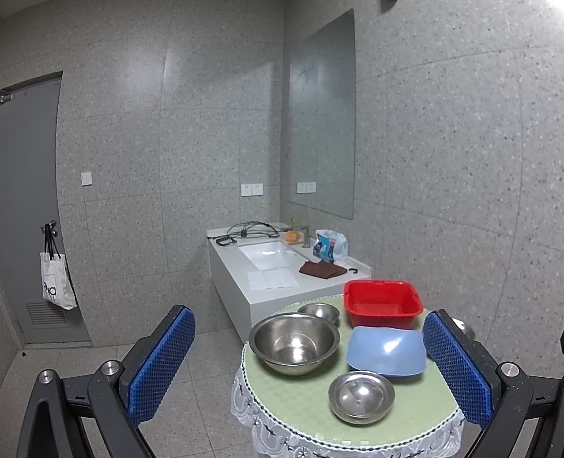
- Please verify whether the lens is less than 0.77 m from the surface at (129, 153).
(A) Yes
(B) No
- (B) No
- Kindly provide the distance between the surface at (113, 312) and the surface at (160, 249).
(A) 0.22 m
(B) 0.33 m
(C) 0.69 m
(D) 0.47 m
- (C) 0.69 m
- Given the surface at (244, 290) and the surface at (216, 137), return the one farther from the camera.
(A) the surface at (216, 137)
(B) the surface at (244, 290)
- (A) the surface at (216, 137)
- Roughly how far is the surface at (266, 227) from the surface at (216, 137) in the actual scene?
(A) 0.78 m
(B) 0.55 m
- (A) 0.78 m
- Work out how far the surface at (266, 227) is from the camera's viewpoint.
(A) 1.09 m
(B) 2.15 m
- (B) 2.15 m
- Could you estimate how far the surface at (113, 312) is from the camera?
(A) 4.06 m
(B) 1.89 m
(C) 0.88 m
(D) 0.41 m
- (B) 1.89 m
